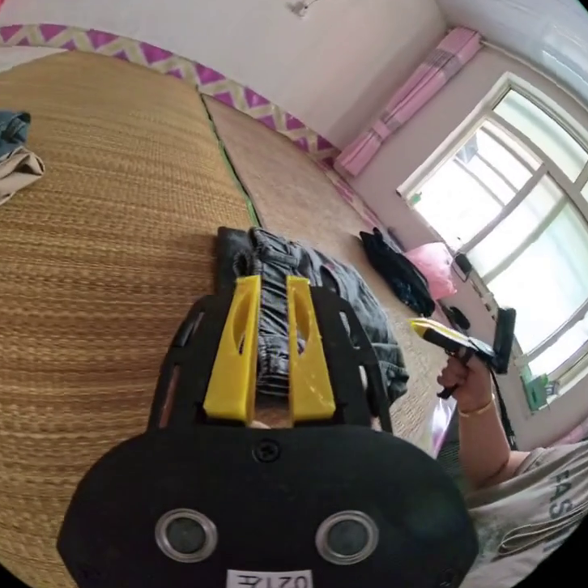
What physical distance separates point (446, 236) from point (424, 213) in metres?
0.359

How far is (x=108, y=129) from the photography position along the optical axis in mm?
394

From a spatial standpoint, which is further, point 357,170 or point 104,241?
point 357,170

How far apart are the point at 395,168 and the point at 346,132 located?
2.614ft

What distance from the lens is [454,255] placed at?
207.8 centimetres

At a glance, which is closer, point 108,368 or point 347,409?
point 347,409

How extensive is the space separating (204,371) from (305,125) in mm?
2946

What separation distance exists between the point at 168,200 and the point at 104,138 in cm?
29.4

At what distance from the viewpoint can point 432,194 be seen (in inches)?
84.88

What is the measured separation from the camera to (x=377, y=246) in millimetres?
1239

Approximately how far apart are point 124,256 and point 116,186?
0.186 m

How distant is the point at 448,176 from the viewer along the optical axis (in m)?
1.943

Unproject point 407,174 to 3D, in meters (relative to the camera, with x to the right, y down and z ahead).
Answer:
(1.314, -1.307, 2.201)

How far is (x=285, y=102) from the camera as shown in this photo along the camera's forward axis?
191.7 cm

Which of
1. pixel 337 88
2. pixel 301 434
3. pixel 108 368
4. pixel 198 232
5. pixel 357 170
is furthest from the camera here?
pixel 357 170

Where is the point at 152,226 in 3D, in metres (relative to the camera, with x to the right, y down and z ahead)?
(-0.256, -0.120, 0.354)

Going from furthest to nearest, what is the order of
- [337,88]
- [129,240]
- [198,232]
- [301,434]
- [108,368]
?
1. [337,88]
2. [198,232]
3. [129,240]
4. [108,368]
5. [301,434]

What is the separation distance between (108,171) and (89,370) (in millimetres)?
411

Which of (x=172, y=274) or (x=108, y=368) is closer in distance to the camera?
(x=108, y=368)

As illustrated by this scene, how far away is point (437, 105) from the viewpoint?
1841 mm

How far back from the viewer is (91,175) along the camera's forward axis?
0.982 feet

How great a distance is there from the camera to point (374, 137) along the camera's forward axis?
2246 mm

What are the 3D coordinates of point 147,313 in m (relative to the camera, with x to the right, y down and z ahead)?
(-0.200, 0.031, 0.274)
